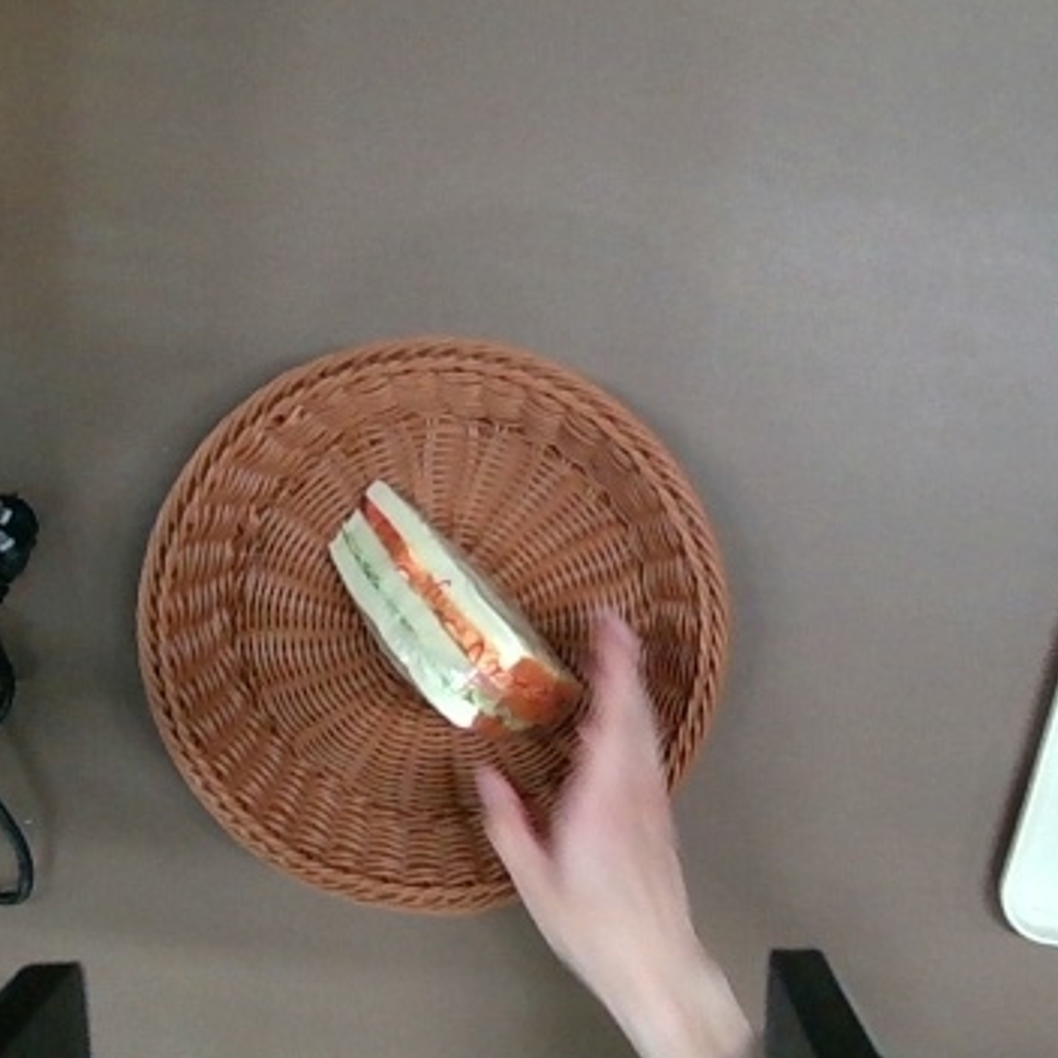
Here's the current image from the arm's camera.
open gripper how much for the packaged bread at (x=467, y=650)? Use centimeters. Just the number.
5.7
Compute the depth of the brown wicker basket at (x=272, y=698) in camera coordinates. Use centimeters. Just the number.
62.9
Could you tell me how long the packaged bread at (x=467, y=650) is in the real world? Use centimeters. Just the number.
14.6
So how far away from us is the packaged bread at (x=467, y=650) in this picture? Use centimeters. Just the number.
52.4
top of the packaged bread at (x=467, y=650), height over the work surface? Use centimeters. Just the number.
12.4
